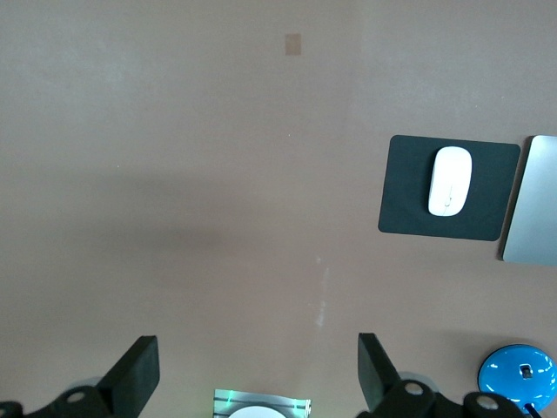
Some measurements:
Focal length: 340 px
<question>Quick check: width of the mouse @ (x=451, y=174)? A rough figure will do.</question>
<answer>6 cm.</answer>
